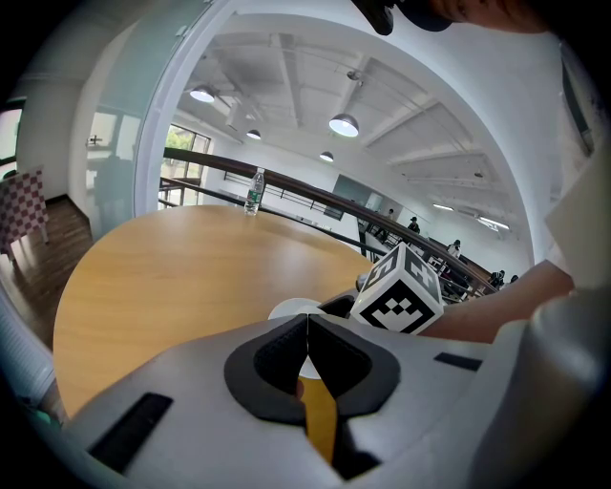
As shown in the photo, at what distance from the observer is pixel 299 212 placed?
5.34 meters

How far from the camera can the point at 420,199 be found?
562.2 centimetres

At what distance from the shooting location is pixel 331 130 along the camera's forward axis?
473.1cm

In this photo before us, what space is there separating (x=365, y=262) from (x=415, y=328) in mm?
577

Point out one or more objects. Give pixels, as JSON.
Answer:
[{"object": "water bottle", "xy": [253, 192]}]

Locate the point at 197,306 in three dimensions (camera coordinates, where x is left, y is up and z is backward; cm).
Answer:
(17.8, -10.2, -19.1)

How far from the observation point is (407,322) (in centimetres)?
10.9

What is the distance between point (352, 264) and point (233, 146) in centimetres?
703.9

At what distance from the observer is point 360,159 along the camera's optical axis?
17.187 feet

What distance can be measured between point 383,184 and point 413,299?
22.406 ft

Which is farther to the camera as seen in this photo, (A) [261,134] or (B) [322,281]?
(A) [261,134]

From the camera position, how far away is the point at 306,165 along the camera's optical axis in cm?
542.0

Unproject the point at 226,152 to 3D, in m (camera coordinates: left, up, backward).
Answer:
(3.374, 3.870, -5.049)

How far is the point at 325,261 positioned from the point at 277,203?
5159mm

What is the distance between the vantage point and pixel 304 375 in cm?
15.5

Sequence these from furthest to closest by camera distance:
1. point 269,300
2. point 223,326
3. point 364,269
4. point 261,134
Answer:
point 261,134, point 364,269, point 269,300, point 223,326

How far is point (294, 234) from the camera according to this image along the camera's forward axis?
652 mm

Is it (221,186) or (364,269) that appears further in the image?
(221,186)
